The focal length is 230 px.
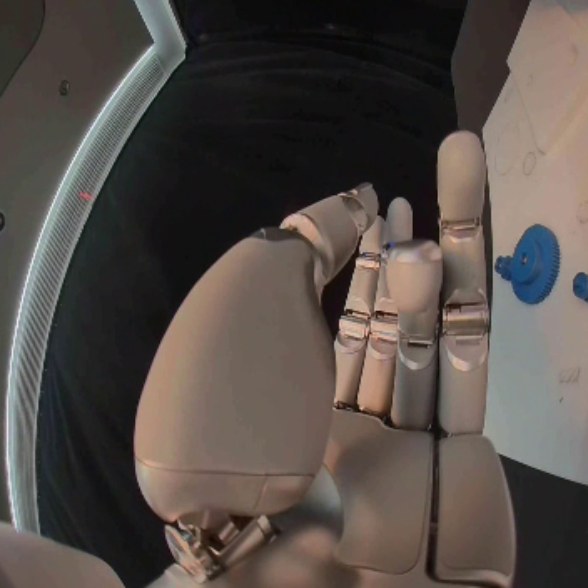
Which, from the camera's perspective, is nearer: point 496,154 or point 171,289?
point 496,154

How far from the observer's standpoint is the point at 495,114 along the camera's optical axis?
227 mm

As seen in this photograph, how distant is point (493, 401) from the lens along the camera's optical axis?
18.8 centimetres

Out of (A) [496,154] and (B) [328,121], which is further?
(B) [328,121]

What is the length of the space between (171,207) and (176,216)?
47 mm

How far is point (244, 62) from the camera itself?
872mm

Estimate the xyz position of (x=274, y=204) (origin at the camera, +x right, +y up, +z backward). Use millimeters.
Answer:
(-64, 231, -710)

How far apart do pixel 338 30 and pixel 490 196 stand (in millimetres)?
1056

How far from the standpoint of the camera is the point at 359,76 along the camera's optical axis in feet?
2.473

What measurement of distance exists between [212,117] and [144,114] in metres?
0.524

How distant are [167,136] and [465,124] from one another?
1.138m

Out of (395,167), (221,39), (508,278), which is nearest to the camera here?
(508,278)

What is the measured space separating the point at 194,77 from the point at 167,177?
530 mm

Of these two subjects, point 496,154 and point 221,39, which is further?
point 221,39

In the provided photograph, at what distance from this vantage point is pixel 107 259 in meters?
0.805

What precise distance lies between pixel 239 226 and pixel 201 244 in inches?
5.79

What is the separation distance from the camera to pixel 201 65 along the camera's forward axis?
933 millimetres

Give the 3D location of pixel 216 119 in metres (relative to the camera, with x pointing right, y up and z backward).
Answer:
(-0.343, 0.589, -0.829)

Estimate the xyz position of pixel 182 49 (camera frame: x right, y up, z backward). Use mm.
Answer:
(-686, 1132, -941)

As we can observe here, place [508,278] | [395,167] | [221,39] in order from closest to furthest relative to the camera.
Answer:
[508,278] → [395,167] → [221,39]

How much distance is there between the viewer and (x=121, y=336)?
29.05 inches

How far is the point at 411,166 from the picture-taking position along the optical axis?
0.654 m

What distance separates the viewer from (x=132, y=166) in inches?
34.70
